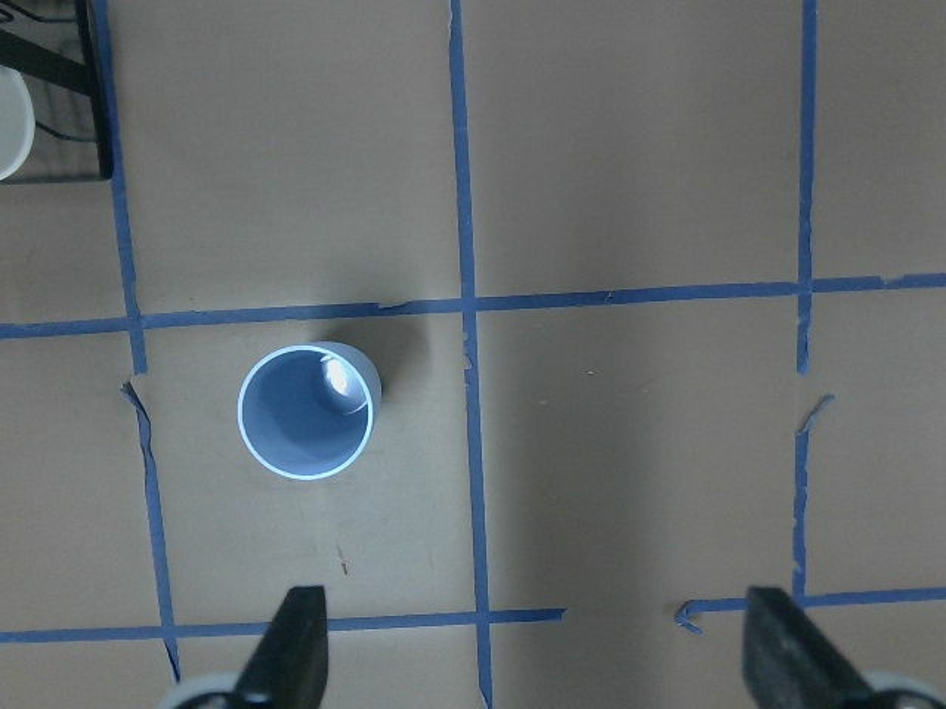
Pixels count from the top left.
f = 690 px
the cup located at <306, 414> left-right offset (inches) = 5.3 to the left
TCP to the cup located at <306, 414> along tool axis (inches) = 12.7
